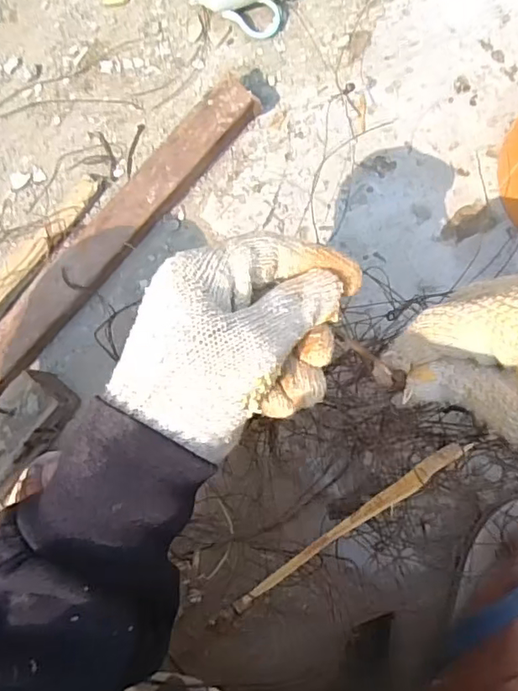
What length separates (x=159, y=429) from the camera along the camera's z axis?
21.1 centimetres

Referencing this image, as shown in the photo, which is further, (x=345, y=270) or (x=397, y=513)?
(x=397, y=513)

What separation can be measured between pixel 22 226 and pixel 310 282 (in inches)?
14.42

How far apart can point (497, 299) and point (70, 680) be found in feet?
0.741

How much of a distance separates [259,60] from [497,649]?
1.655ft

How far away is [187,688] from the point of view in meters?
0.343

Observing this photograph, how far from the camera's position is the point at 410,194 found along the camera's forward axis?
47.3 cm

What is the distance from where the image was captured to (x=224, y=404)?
0.218m

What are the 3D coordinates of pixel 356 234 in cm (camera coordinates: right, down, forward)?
(8.2, -9.3, 47.8)

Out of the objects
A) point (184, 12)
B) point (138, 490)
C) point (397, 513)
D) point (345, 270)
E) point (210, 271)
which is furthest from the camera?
point (184, 12)

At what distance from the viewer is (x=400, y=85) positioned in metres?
0.479

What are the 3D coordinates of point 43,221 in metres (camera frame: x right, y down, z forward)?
(-0.196, -0.113, 0.515)

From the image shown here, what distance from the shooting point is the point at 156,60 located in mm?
508

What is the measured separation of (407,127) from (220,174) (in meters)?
0.165

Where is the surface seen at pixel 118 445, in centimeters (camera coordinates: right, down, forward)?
(-5.1, 3.7, 20.8)

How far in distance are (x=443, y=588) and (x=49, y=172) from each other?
489 millimetres

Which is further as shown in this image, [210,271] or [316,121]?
[316,121]

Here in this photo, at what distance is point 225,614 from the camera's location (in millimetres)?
473

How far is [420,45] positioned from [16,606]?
0.495 meters

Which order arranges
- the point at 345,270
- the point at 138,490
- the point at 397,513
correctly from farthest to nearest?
the point at 397,513 > the point at 345,270 > the point at 138,490

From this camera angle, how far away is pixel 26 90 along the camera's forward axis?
0.524 m

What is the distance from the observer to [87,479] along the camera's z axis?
206mm

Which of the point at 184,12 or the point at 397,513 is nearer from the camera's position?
the point at 397,513
